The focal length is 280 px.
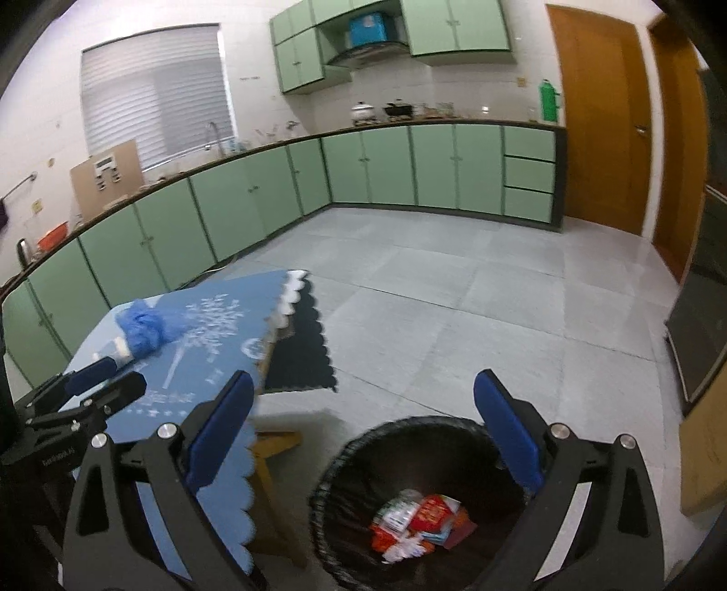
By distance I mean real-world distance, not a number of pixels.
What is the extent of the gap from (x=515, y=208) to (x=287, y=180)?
5.985 ft

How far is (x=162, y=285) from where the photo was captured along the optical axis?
1.50m

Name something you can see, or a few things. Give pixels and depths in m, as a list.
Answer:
- white-green wrapper (397, 511): 0.465 m
- black bin (435, 431): 0.429 m
- red packet (432, 511): 0.445 m

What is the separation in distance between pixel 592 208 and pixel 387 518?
2587 mm

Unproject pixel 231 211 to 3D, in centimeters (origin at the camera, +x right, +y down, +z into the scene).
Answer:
(-98.1, -63.4, 180.5)

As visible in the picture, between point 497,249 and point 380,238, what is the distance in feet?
2.54

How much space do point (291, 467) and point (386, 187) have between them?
2171mm

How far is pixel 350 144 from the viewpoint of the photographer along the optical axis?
7.172 feet

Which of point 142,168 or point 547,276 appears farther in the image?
point 142,168

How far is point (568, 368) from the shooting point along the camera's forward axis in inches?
29.75

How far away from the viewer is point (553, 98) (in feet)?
3.82

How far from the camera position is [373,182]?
229.3 cm

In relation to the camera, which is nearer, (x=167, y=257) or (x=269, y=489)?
(x=269, y=489)

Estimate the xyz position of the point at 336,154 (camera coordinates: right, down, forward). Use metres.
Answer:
(-0.269, -1.320, 2.329)

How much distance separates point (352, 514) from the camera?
0.40 m

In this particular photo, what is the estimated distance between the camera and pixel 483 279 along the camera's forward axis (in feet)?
4.19

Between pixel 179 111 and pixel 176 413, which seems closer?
pixel 176 413

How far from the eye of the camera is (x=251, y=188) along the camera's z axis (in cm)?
189.4
